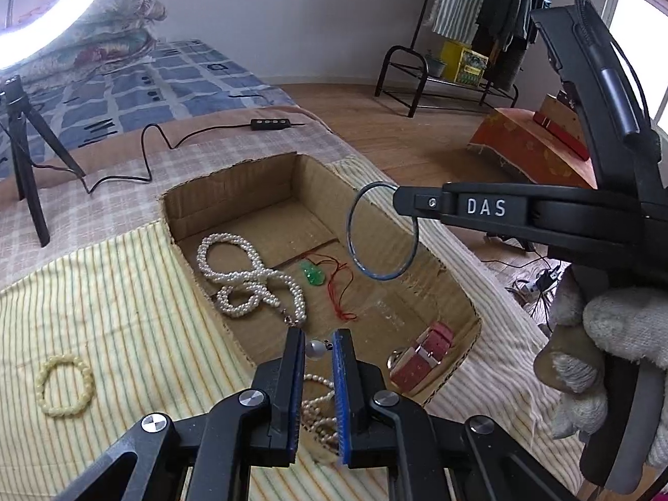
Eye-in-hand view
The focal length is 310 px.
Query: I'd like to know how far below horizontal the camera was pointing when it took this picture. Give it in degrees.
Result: 45
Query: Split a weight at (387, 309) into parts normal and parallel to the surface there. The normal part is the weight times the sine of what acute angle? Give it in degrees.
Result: 89
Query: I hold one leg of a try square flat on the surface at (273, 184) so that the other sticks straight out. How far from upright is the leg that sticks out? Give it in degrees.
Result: 78
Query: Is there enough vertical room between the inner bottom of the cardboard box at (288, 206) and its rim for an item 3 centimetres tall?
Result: yes
